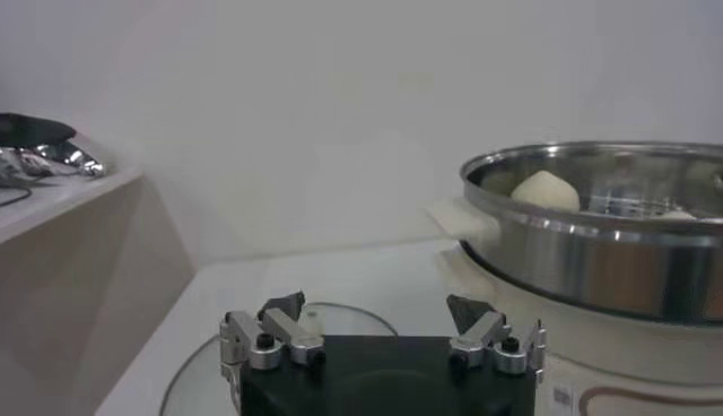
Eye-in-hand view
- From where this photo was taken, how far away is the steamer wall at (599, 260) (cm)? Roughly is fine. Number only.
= 25
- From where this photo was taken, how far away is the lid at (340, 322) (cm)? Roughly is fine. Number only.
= 51
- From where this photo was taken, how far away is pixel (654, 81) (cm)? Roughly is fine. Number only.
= 67
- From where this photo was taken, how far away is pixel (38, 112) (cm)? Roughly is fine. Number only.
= 62
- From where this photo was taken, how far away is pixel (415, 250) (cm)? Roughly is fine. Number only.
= 69
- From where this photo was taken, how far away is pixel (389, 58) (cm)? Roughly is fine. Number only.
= 62
